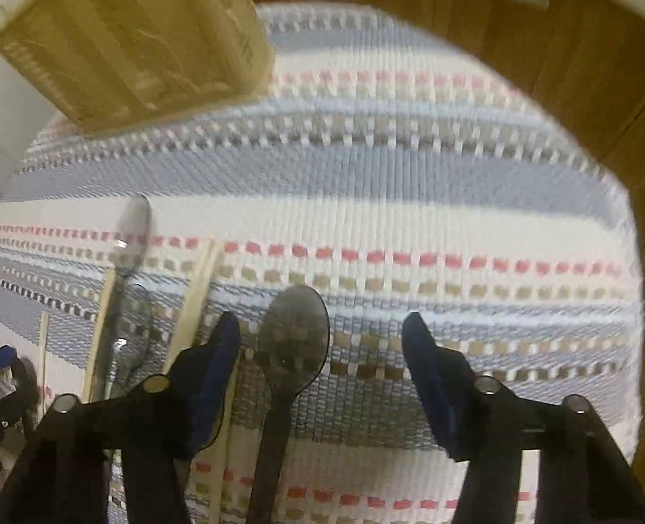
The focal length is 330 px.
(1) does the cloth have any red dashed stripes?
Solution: Yes, it has rows of red dashes woven across it.
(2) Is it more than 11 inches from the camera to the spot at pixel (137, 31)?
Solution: no
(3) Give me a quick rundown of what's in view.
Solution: A dark gripper is positioned around a dark spoon lying on a striped woven cloth. More spoons and some pale wooden sticks lie to the left, and a tan container sits at the top left. Brown wood shows past the edge of the cloth at the top right.
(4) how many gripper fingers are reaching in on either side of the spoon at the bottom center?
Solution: Two fingers.
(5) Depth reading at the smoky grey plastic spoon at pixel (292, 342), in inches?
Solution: 6.3 inches
